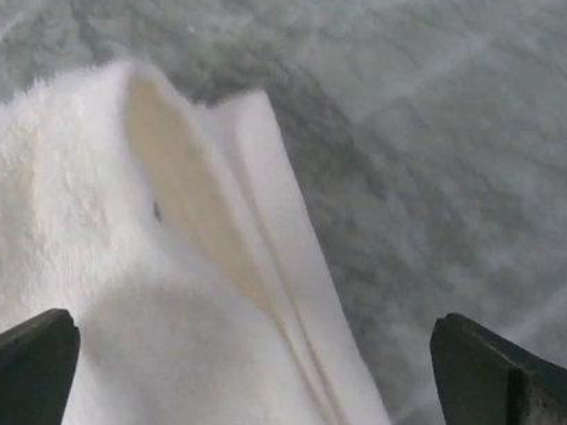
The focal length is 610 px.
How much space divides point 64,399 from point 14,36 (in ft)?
0.329

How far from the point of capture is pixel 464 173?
0.558ft

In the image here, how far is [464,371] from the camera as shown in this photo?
0.120 metres

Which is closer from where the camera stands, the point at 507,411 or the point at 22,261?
the point at 507,411

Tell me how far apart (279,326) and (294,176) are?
42 mm

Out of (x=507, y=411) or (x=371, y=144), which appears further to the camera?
(x=371, y=144)

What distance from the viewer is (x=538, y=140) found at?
0.558 ft

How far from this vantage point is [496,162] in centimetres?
17.0

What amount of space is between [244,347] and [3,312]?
0.064 metres

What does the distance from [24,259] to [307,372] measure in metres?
0.081

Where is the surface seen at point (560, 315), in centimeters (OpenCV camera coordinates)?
(7.9, 3.0, 17.1)

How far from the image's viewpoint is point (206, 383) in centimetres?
15.7

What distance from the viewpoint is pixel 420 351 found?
171mm

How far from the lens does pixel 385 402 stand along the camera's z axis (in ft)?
0.564

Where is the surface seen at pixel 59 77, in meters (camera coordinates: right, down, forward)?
(-0.063, -0.037, 0.170)

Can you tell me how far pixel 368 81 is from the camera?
170 millimetres

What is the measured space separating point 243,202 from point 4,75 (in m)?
0.076

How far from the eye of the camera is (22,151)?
0.156 metres

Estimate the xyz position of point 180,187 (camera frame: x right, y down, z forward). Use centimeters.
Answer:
(-2.7, -0.6, 16.0)

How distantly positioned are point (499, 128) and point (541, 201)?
24mm
